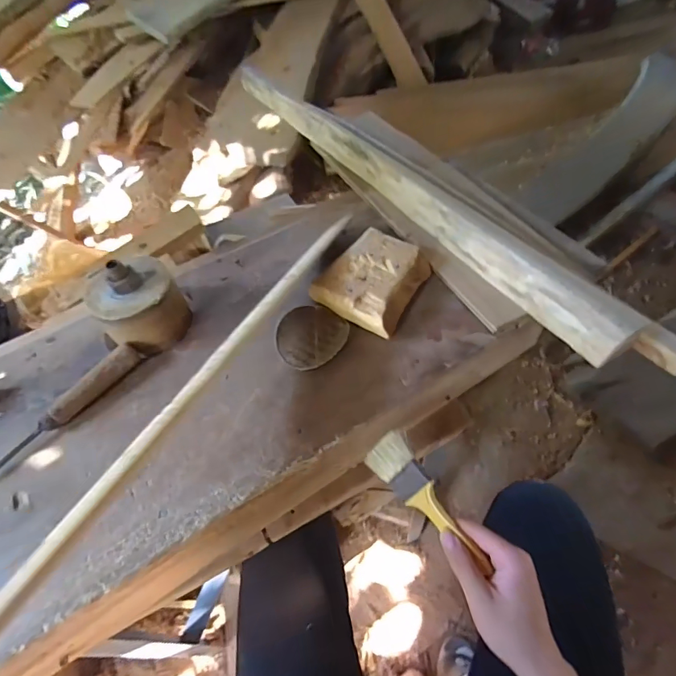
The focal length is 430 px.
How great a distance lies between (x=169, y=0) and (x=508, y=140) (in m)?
1.623

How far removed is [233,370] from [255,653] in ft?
1.062

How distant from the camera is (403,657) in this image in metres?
0.942

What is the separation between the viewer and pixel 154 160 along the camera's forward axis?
223.6 cm

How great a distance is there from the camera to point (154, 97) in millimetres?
1989

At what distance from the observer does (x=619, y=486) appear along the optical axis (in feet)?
3.458

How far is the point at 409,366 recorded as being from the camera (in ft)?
1.635

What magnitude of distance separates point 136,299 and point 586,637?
0.661 metres

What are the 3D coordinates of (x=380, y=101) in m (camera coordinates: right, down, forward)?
(0.208, -1.157, 2.121)

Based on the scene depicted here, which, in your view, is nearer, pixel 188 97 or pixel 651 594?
pixel 651 594

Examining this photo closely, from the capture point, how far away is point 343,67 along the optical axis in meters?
2.080

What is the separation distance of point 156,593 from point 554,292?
1.805 feet

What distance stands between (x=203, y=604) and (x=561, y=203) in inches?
64.27

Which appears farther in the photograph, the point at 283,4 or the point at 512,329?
the point at 283,4

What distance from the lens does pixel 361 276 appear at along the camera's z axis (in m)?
0.536

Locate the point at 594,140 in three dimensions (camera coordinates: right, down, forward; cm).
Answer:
(96.5, -74.3, 163.2)

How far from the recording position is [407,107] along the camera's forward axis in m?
2.132

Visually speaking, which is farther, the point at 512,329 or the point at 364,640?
the point at 364,640

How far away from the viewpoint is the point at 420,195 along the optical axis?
59.8 cm

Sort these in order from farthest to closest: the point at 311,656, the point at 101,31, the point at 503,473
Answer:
1. the point at 101,31
2. the point at 503,473
3. the point at 311,656

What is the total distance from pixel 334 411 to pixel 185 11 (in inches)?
88.51

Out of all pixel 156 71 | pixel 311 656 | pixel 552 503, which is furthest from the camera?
pixel 156 71

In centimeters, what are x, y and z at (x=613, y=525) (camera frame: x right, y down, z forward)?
(64.5, 43.9, 101.4)
